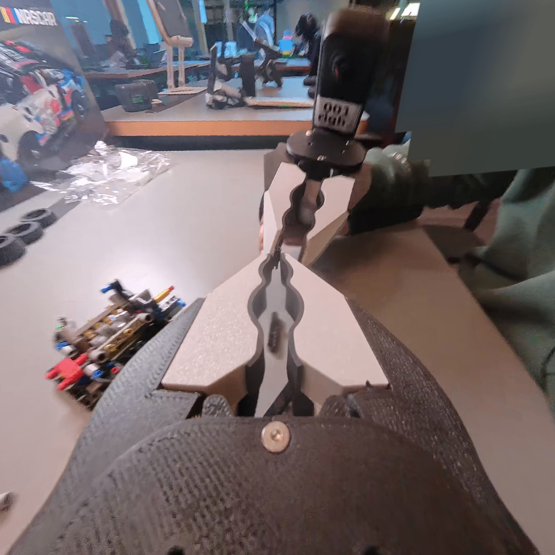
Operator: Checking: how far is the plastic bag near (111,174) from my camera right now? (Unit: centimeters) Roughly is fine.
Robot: Around 46 cm
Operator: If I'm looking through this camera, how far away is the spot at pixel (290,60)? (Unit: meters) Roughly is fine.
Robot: Around 2.45 m
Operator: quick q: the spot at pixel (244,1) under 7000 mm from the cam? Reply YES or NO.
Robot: YES
